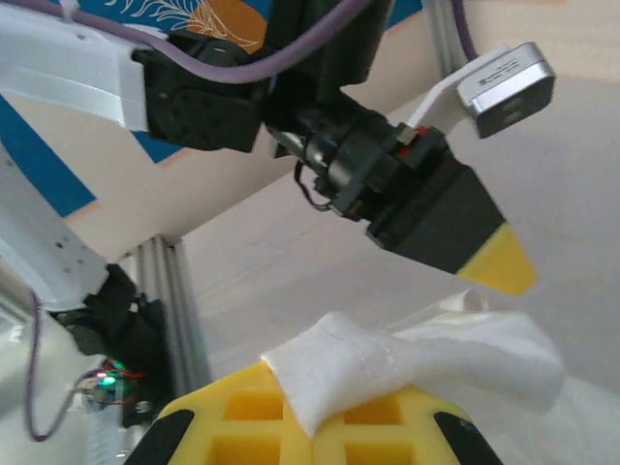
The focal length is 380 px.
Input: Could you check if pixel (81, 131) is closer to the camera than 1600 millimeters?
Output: Yes.
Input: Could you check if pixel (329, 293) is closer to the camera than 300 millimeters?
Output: No.
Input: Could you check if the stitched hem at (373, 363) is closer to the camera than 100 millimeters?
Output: Yes.
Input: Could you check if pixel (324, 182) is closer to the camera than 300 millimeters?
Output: Yes.
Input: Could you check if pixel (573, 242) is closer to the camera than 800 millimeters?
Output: Yes.
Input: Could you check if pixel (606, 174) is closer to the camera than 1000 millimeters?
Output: Yes.
